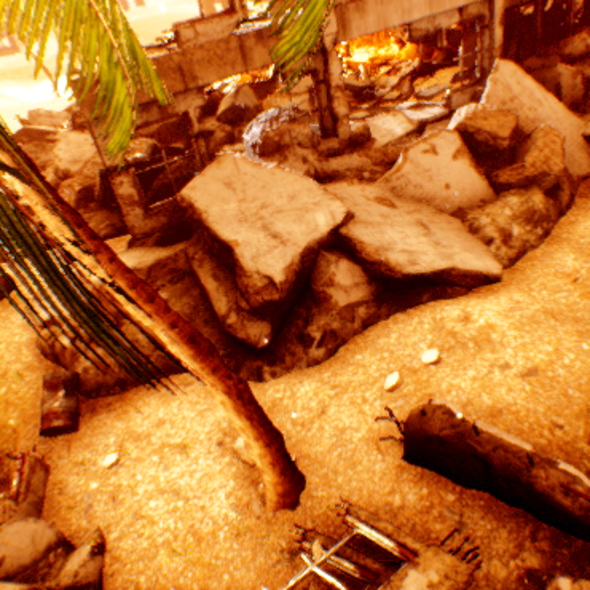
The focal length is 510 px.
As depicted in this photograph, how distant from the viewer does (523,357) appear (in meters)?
6.76

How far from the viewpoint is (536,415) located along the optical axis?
6.11m

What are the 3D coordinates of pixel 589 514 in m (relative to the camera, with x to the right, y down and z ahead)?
(2.62, 1.93, 4.71)

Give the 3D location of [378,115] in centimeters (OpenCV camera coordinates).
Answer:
(212, -456, 1247)

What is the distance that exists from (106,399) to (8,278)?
7826 millimetres

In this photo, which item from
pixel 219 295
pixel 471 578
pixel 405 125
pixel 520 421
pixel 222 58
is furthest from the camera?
pixel 405 125

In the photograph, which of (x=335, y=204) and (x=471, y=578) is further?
(x=335, y=204)

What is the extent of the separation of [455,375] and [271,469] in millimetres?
2690

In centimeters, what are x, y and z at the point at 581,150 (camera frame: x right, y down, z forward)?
(617, -313, 1065)

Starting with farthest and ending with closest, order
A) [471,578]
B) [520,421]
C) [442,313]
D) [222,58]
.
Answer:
[222,58] > [442,313] > [520,421] > [471,578]

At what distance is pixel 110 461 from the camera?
7.57 m

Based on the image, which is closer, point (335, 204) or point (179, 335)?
point (179, 335)

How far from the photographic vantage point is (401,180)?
993 cm

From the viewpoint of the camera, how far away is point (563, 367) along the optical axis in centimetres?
659

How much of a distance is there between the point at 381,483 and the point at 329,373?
1.85m

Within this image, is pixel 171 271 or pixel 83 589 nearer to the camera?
pixel 83 589

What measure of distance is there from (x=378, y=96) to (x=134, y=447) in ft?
42.0

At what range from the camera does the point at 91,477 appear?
750cm

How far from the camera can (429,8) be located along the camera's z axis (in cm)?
1085

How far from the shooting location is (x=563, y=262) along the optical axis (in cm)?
857

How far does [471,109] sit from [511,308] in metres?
5.16

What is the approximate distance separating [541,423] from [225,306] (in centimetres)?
461

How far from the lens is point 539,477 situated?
479 centimetres
